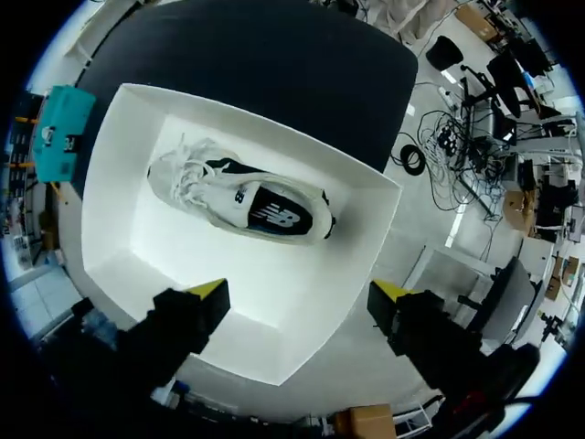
need distance pixel (329, 283) to pixel (142, 144)
I need it in inches.
Answer:
Around 15.0 inches, point to point.
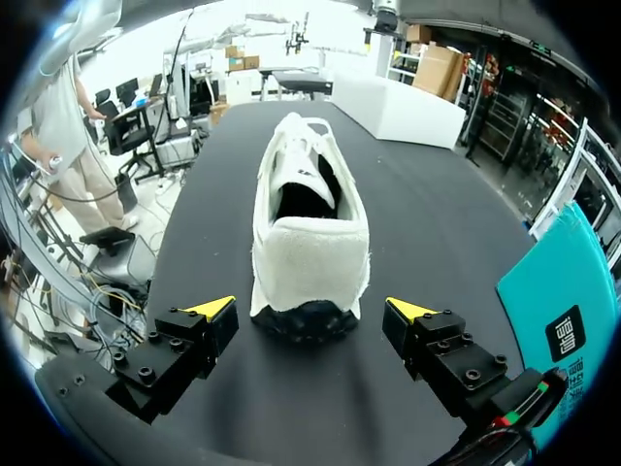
need distance pixel (478, 276) to pixel (358, 357)
I need it in inches.
Answer:
Around 7.7 inches, point to point.
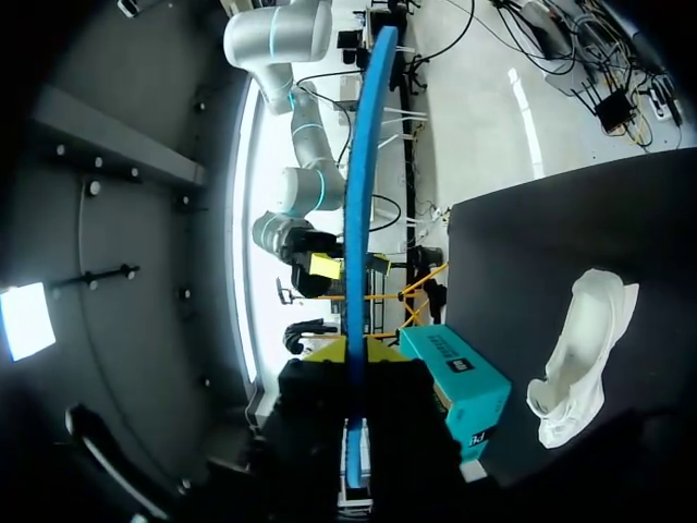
need distance pixel (493, 119) to pixel (480, 175)
I need it in inches.
Answer:
Around 19.8 inches, point to point.
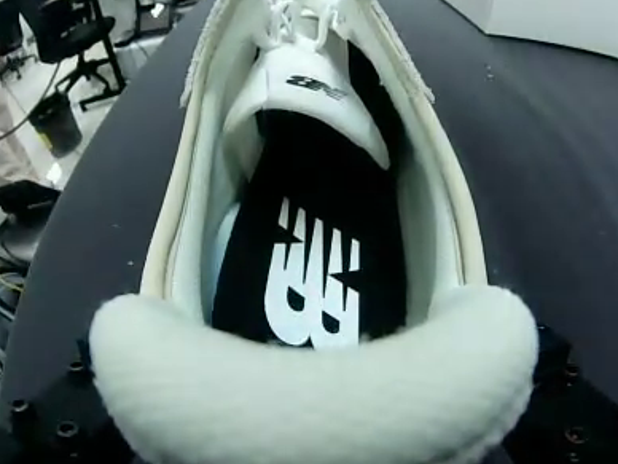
need distance pixel (521, 114) to pixel (593, 286)
I need it in inches.
Answer:
Around 6.0 inches, point to point.
